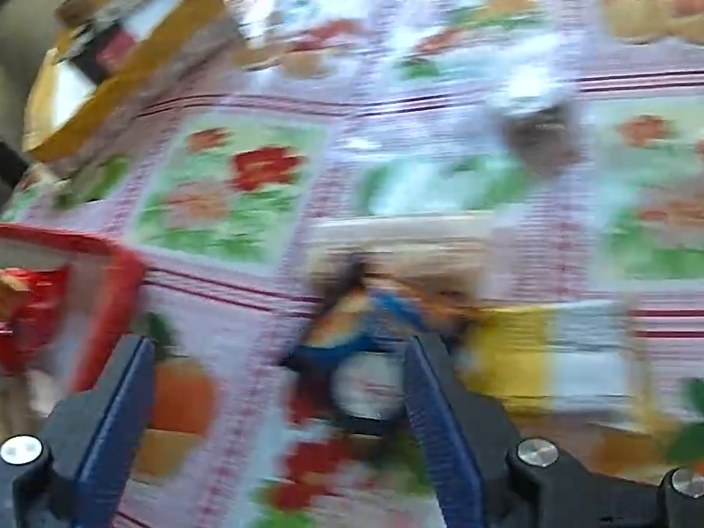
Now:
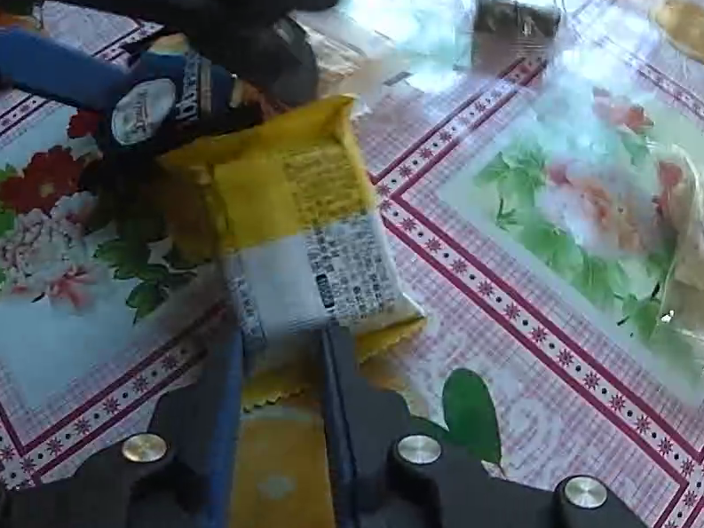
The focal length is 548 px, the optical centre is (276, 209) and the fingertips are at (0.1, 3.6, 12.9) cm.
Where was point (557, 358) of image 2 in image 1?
out of view
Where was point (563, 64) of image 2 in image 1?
[586, 126]
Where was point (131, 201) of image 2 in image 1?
[392, 444]
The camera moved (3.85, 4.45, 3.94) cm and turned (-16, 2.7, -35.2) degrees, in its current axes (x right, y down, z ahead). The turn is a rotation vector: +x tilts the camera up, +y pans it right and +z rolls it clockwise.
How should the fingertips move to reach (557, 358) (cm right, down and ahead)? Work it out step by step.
Same point in image 1: out of view, so can't triangulate
Depth by eye ≈ 11.9 cm
Right of the camera ≈ 6.9 cm
Down from the camera ≈ 3.7 cm
From the fingertips = (right, down, depth) - fingertips = (6.9, 3.7, 11.9) - (0.1, 3.6, 12.9) = (6.8, 0.1, -1.0) cm
Between the fingers? no
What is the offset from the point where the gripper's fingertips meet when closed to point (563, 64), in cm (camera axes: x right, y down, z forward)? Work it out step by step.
Same point in image 1: (586, 126)
Lens distortion: too large to triangulate
Depth by eye ≈ 17.8 cm
Right of the camera ≈ 10.6 cm
Down from the camera ≈ -5.4 cm
From the fingertips = (right, down, depth) - fingertips = (10.6, -5.4, 17.8) - (0.1, 3.6, 12.9) = (10.5, -9.0, 4.9) cm
Between the fingers? no
